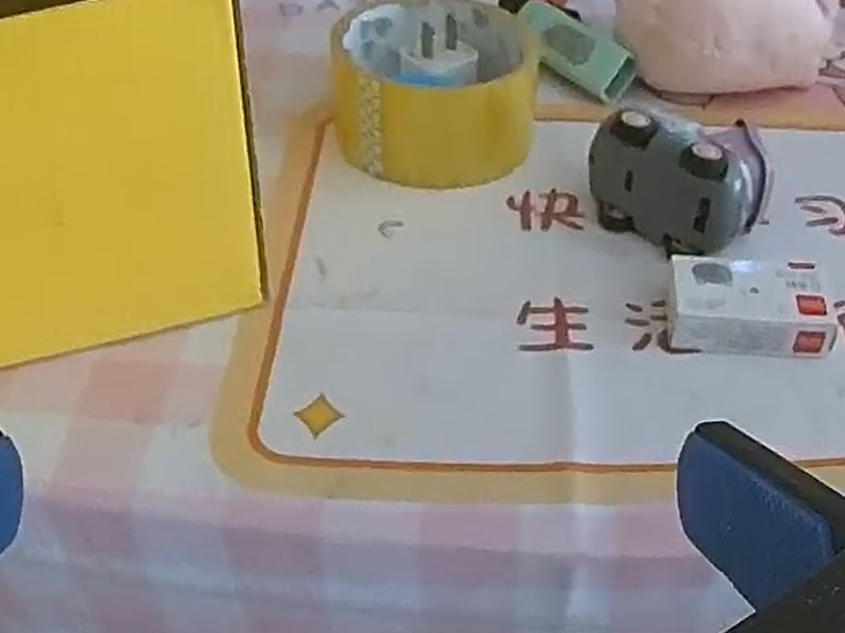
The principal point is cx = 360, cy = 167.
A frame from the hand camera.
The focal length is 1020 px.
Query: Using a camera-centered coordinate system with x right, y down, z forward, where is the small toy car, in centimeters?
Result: [11.2, 0.0, 33.2]
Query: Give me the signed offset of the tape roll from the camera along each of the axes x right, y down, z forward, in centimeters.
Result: [1.9, -2.1, 37.7]
